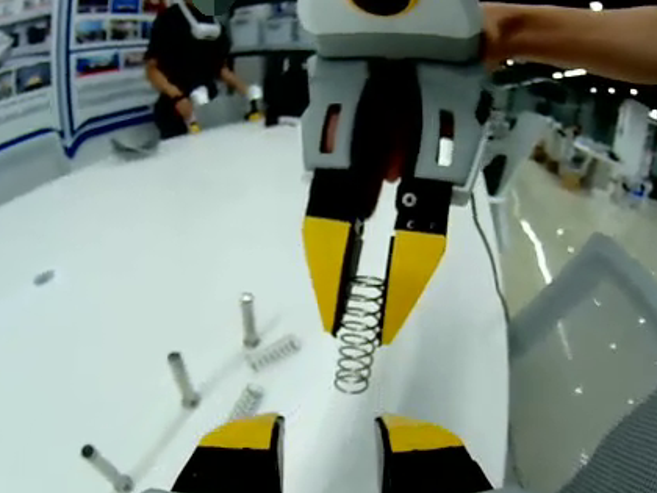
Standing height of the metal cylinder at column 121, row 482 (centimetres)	5.7
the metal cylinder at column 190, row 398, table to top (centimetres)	5.7
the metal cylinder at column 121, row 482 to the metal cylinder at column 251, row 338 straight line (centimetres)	17.9
